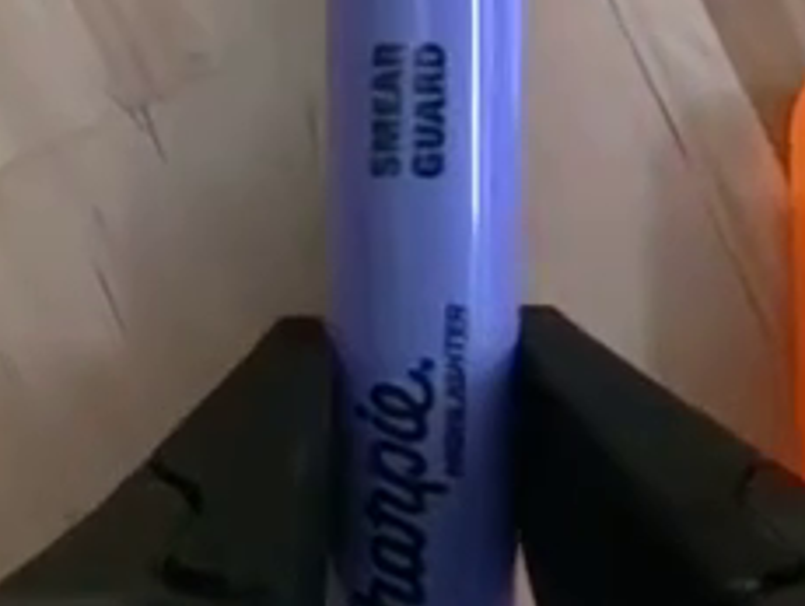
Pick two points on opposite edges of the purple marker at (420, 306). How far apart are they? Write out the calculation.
Real size ≈ 1.4 cm
Edge pixels: (334, 306), (516, 306)
Apparent size = 516 - 334 = 182 px
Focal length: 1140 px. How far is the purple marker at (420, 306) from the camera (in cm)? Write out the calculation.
Distance from the camera = focal length × real size / apparent size = 1140 × 1.4 / 182 = 8.8 cm
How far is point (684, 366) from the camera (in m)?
0.098
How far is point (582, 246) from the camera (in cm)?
9.8
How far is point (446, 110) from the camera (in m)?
0.082
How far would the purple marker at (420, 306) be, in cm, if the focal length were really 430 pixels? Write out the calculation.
Distance from the camera = focal length × real size / apparent size = 430 × 1.4 / 182 = 3.3 cm
